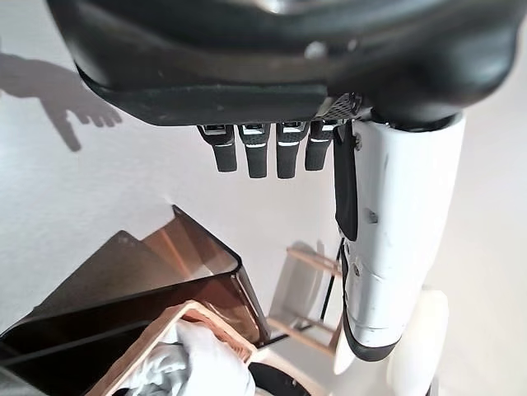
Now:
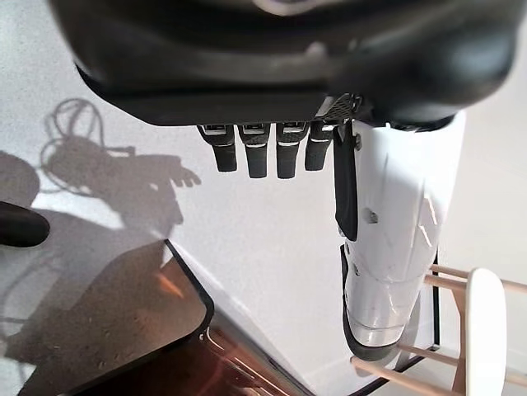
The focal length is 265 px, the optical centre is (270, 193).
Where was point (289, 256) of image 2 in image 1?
[247, 234]
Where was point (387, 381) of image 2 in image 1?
[288, 337]
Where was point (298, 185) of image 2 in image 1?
[266, 181]
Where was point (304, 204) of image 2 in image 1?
[266, 197]
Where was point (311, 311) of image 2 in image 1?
[251, 278]
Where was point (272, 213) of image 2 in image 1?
[244, 199]
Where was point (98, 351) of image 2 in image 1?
[108, 277]
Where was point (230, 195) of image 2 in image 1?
[221, 178]
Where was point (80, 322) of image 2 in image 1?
[101, 253]
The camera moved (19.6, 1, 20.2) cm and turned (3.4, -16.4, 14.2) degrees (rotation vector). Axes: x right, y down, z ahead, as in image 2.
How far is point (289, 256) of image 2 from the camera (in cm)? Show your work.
Same point in image 1: (247, 234)
Lens distortion: small
With the camera's turn undone = (247, 234) rotated by (-3.4, 16.4, -14.2) degrees = (336, 246)
Parallax in x = 336 − 289 = 47 px
Pixels from centre = 336 − 270 = 66 px
Depth = (focal length × move right − pixels from centre × move ahead) / parallax = (265 × 19.6 − 66 × 20.2) / 47 = (5194 − 1333.2) / 47 = 3860.8 / 47 = 82.1 cm
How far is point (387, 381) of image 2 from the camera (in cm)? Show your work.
Same point in image 1: (288, 337)
Lens distortion: small
With the camera's turn undone = (288, 337) rotated by (-3.4, 16.4, -14.2) degrees = (412, 352)
Parallax in y = 352 − 381 = -29 px
Pixels from centre = 352 − 193 = 159 px
Depth = (focal length × move down − pixels from centre × move ahead) / parallax = (265 × 1 − 159 × 20.2) / (-29) = (265 − 3211.8) / (-29) = -2946.8 / (-29) = 101.6 cm
